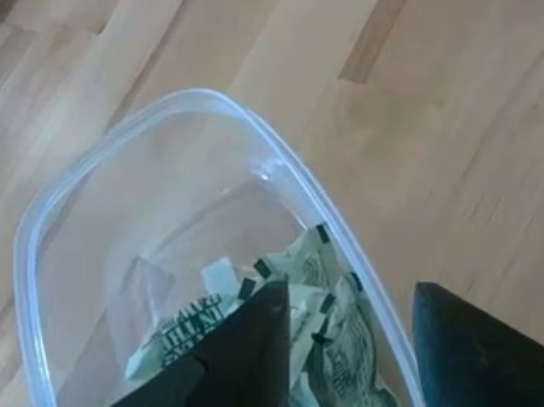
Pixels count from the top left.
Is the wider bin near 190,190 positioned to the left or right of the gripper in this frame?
It's left for the wider bin near 190,190.
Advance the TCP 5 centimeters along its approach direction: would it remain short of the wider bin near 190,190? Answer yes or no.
Yes
